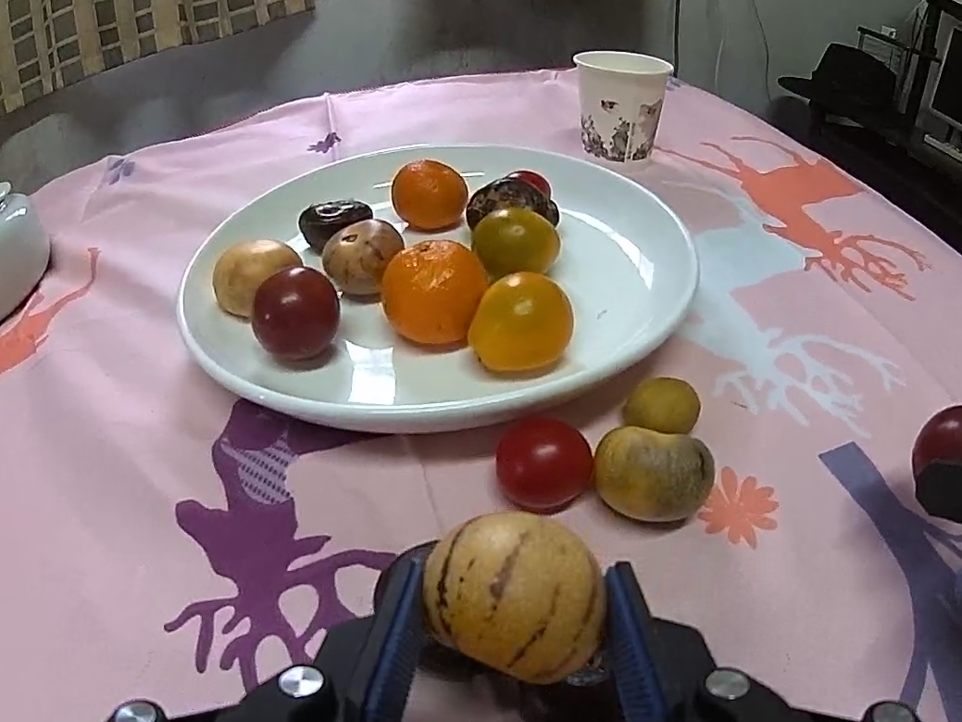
the brownish-yellow fruit @ (514, 588) width estimate (cm) = 4
estimated 3D distance, the paper cup @ (622, 86) to the white plate @ (628, 261) (cm) = 15
deeper of the brownish-yellow fruit @ (514, 588) and the paper cup = paper cup
